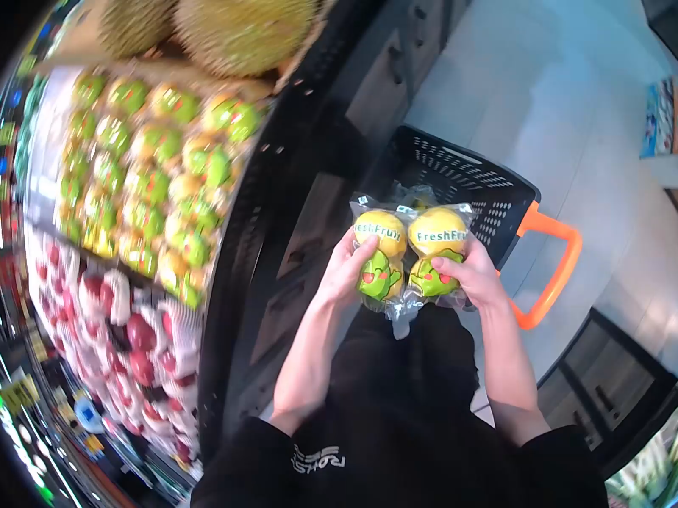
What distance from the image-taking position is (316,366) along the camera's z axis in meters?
0.361

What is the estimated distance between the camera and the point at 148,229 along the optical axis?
1.314ft

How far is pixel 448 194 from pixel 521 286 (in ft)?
2.021

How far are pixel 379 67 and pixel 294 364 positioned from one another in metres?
0.660

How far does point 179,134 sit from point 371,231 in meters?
0.367

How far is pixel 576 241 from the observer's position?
333 mm

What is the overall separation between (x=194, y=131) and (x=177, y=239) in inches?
7.52

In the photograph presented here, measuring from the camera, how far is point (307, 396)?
347 millimetres

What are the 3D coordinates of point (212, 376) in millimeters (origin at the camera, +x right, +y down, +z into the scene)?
(-350, 325, 589)

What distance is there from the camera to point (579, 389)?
0.706m

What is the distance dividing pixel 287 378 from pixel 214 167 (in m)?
0.336

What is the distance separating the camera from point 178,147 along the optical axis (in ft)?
1.172

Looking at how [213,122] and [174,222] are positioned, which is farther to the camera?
[174,222]

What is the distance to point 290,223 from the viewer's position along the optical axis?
0.585 meters

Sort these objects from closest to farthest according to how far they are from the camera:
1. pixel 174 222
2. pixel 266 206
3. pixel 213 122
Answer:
pixel 213 122 → pixel 174 222 → pixel 266 206

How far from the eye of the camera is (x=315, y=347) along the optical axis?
367mm

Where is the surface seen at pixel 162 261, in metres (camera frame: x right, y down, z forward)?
(-0.345, 0.012, 0.421)

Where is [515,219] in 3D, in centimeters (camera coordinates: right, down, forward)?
(47.1, -9.6, 57.9)

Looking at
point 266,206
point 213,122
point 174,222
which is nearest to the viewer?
point 213,122

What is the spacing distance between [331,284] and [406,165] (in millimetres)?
904

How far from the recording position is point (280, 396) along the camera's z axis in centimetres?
35.0
